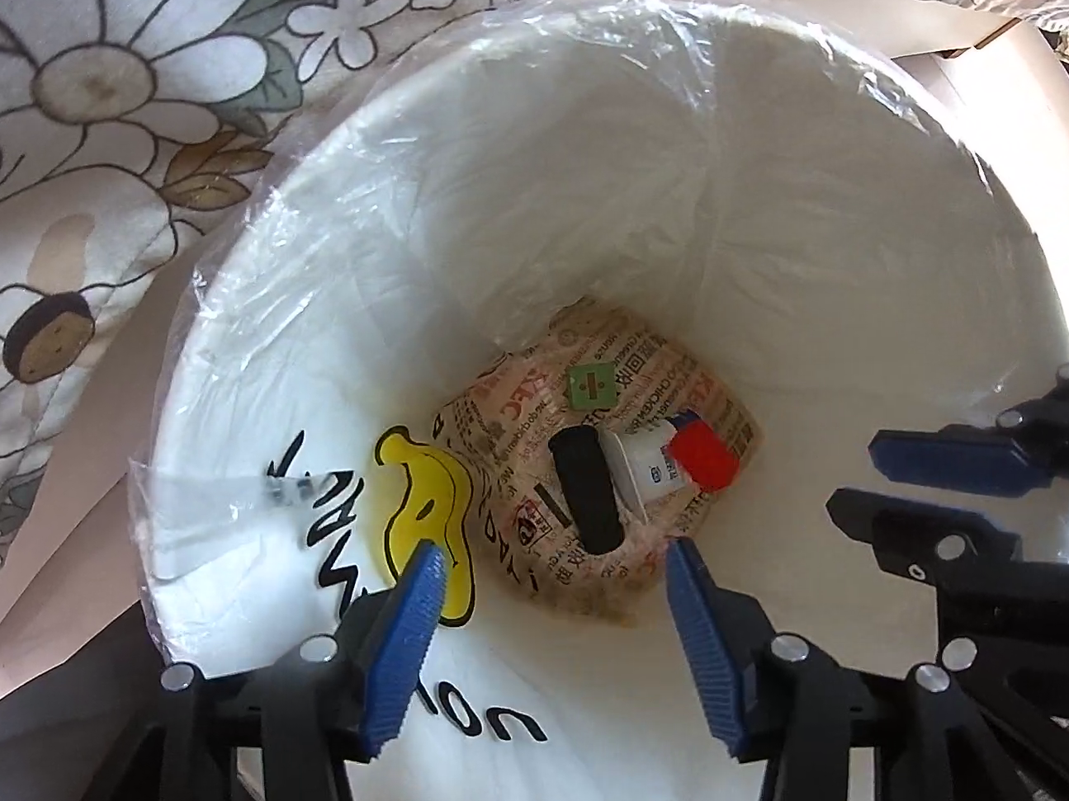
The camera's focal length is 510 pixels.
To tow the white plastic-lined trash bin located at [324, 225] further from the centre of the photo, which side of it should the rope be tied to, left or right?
Left.
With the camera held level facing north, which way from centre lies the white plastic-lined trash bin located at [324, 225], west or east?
West.
